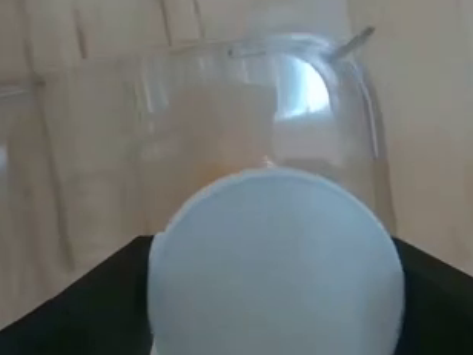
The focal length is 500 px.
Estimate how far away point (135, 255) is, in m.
0.095
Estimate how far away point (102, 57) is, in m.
0.155
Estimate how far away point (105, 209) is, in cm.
15.9
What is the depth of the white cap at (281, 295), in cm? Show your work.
True span ≈ 4.2 cm
Edge pixels: (149, 295), (403, 295)
Span in pixels = 403 − 149 = 254 px
Distance = focal length × true span / span in pixels = 500 × 4.2 / 254 = 8.3 cm
